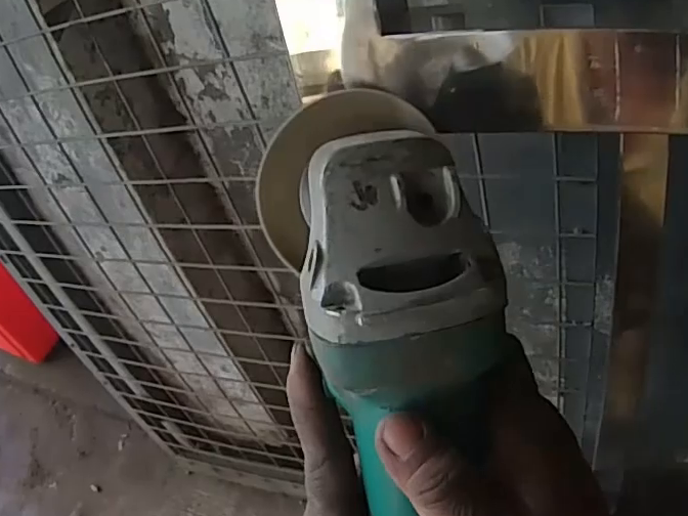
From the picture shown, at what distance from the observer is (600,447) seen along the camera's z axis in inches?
15.94

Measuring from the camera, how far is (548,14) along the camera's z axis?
12.80 inches

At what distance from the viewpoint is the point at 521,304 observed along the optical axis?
2.297 feet

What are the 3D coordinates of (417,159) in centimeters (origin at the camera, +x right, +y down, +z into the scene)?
(2.7, -3.6, 22.8)

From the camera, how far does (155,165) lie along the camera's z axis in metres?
0.66

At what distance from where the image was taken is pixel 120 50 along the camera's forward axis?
58.8 centimetres

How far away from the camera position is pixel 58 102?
59.4 centimetres

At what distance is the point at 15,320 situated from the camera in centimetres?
127.0

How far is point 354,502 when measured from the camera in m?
0.25

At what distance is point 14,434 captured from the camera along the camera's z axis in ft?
4.19
